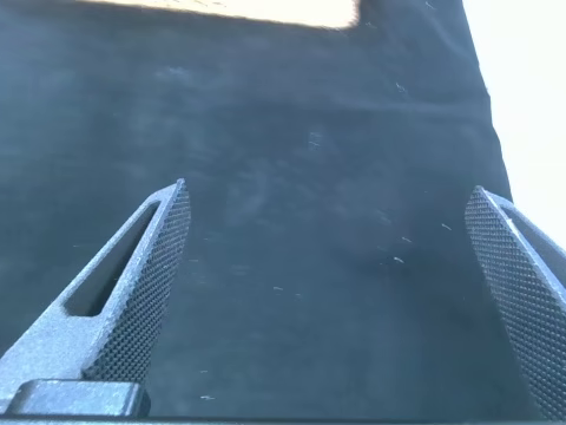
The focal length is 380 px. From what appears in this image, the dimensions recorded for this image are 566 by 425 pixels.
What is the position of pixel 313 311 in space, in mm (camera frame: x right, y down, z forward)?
(24, 79, 304)

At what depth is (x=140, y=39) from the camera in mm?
394

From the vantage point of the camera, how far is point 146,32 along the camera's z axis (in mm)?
399

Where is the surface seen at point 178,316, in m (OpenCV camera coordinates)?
(-0.079, 0.080, 0.294)

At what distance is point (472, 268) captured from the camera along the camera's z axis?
0.330m

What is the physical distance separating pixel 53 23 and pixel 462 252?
1.489 feet

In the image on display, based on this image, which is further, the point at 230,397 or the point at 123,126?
the point at 123,126

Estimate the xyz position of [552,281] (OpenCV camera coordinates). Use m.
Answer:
(0.064, 0.016, 0.087)

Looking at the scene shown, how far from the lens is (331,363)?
291 mm

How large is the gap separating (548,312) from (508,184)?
0.327 m

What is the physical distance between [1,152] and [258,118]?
0.222 meters

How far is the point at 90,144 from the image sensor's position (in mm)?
344

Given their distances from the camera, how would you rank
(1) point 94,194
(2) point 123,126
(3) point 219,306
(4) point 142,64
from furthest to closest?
(4) point 142,64 > (2) point 123,126 > (1) point 94,194 > (3) point 219,306

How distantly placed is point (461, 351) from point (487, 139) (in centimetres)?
21.5

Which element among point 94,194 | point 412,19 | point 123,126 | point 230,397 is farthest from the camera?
point 412,19

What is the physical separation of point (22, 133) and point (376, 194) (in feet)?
1.041

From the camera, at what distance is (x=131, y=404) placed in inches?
2.58

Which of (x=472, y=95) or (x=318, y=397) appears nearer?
(x=318, y=397)

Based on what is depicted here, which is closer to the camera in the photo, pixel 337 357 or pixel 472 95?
pixel 337 357

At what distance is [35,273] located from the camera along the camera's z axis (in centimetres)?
29.8

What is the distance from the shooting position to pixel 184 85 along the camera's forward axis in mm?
377

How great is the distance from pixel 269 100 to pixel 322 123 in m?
0.057

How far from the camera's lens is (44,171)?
1.084 ft
